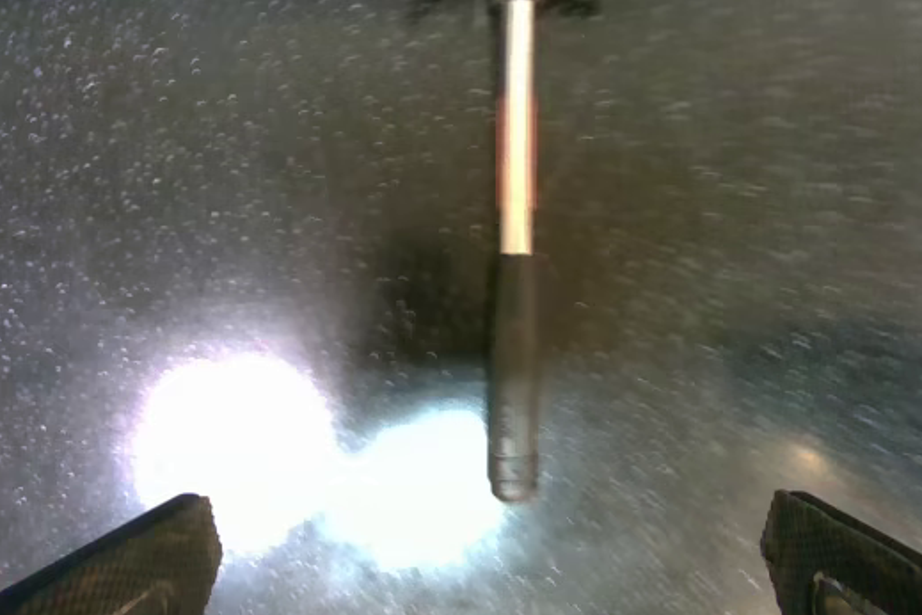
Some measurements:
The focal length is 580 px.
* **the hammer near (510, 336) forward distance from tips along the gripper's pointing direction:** 90 millimeters.
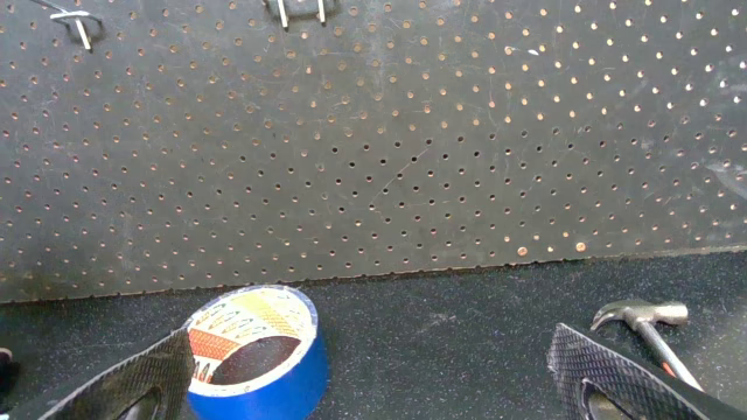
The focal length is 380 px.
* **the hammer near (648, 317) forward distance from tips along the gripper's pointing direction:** 129 millimeters.
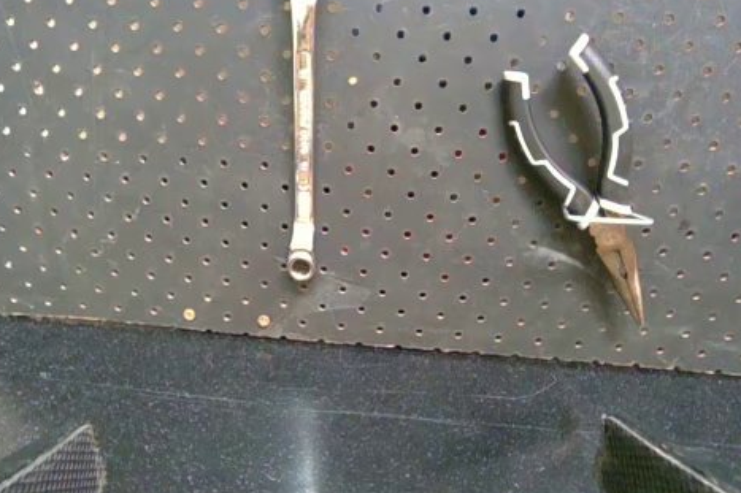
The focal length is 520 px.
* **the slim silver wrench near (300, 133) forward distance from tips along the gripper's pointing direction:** 233 millimeters.
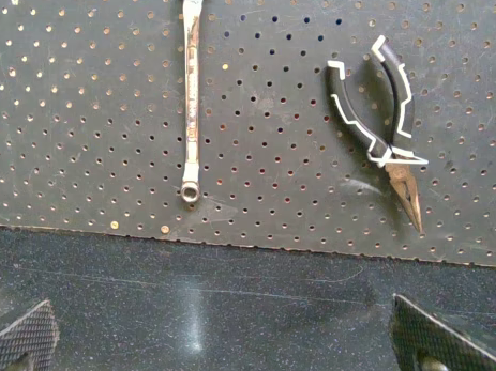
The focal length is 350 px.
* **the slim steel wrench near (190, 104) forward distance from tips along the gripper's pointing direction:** 232 millimeters.
